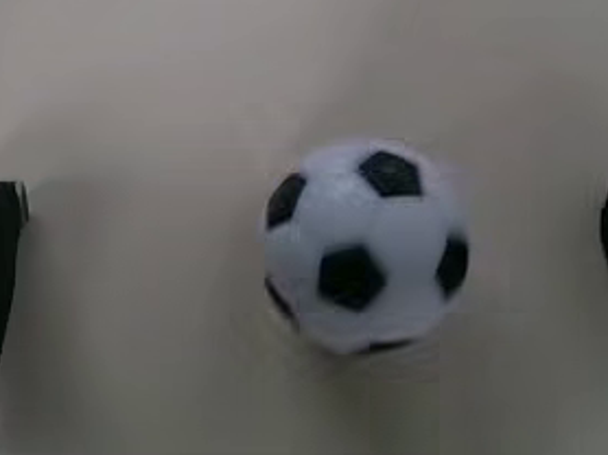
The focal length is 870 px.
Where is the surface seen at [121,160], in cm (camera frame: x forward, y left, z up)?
(10.6, 2.2, 0.8)

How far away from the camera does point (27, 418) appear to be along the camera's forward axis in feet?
0.32

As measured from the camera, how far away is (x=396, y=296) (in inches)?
3.43

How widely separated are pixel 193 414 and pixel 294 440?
11 mm

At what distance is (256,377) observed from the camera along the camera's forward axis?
98 millimetres

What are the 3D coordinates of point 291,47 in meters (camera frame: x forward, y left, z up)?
(0.110, 0.002, 0.023)

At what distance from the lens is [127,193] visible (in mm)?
105

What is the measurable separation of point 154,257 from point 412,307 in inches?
1.26

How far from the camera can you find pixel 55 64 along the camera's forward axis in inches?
4.30

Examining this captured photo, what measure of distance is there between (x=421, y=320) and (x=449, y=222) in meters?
0.01

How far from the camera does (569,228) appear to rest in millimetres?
102

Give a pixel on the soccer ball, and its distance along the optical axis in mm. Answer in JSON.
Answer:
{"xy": [364, 243], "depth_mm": 86}

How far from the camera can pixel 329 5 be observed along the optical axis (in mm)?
112

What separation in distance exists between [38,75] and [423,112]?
4.9 cm

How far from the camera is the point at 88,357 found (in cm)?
9.9
